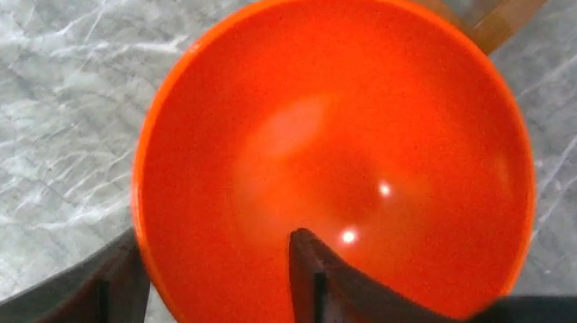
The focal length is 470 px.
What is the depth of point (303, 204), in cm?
16.1
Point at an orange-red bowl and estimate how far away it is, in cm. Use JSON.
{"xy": [325, 157], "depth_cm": 15.9}
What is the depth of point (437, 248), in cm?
14.8
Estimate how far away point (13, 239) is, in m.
0.174
